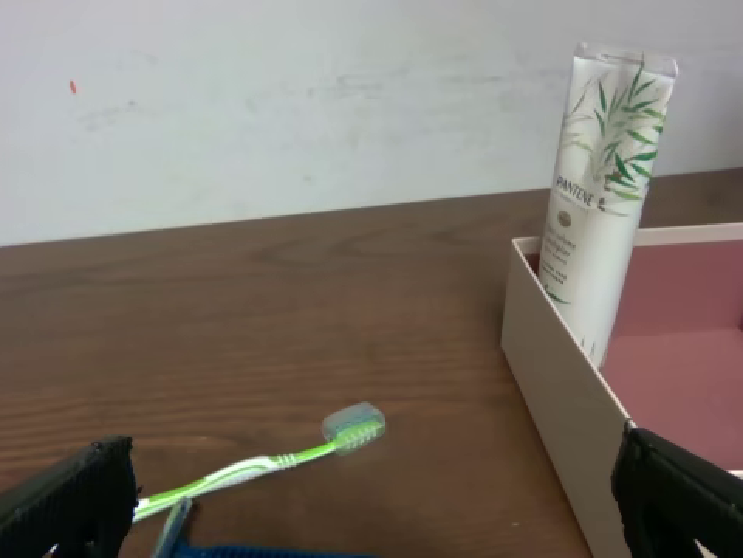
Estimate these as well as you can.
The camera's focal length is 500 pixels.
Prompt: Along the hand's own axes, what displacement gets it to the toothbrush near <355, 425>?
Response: Left by 0.006 m, down by 0.149 m, forward by 0.174 m

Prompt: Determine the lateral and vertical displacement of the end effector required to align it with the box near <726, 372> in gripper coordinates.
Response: Right by 0.254 m, down by 0.140 m

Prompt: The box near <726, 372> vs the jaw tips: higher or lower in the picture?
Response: Higher

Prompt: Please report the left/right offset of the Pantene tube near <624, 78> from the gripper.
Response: Right by 0.126 m

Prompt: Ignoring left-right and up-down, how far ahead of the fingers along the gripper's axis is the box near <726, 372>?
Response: 0.216 m

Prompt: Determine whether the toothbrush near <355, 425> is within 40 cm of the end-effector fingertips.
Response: Yep

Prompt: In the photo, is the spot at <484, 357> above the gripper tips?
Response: Yep

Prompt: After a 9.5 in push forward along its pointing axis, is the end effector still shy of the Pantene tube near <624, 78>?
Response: Nope

